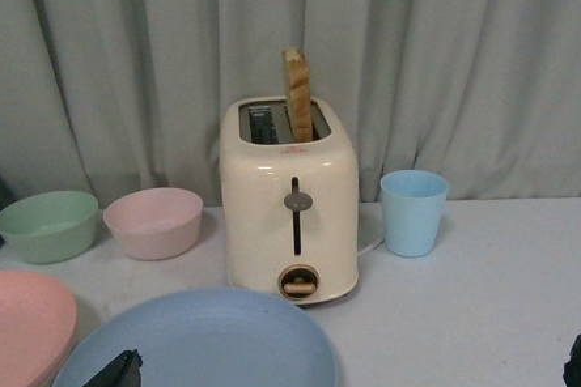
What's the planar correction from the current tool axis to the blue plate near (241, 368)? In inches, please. left by 2.0 inches; down by 10.2 inches
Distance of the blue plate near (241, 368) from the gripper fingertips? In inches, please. ~14.6 inches
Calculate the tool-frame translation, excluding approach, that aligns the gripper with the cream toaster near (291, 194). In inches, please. left by 0.3 inches; down by 4.9 inches
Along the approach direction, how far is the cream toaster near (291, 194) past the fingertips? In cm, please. ~33.2 centimeters
